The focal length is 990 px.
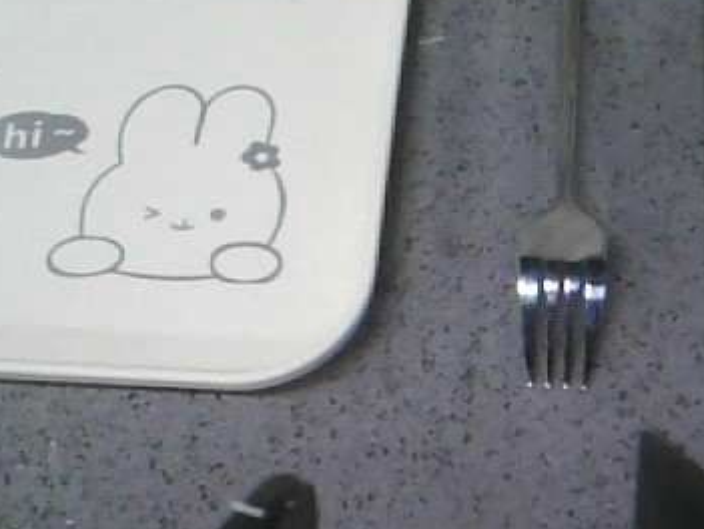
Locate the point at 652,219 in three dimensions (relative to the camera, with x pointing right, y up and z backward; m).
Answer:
(0.087, 0.013, -0.279)

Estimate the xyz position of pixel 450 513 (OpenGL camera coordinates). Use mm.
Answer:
(25, -62, -245)

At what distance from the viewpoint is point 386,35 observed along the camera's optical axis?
323 millimetres

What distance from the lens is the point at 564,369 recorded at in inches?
10.21

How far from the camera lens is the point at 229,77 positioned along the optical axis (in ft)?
1.060

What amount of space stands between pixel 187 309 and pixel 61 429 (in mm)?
45

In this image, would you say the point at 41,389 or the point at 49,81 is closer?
the point at 41,389

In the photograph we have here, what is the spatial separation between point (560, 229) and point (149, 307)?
0.118 m

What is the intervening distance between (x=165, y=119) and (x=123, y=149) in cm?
1.6

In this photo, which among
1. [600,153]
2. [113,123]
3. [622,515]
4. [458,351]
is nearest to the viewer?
[622,515]

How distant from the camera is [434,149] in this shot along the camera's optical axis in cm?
30.1

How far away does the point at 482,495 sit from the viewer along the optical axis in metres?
0.246

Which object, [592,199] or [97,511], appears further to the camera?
[592,199]

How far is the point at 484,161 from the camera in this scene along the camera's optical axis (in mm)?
297

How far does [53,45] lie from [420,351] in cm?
16.6

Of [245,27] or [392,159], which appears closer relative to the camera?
[392,159]

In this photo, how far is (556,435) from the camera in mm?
252

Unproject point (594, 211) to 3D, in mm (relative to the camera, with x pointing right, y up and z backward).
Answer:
(71, 16, -284)

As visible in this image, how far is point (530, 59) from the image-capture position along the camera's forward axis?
0.314 metres

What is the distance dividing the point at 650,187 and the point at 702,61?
0.172ft

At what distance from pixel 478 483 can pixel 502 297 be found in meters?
0.054

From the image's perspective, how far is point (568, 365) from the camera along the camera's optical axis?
259mm

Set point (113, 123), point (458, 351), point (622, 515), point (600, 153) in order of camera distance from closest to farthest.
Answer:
point (622, 515)
point (458, 351)
point (600, 153)
point (113, 123)
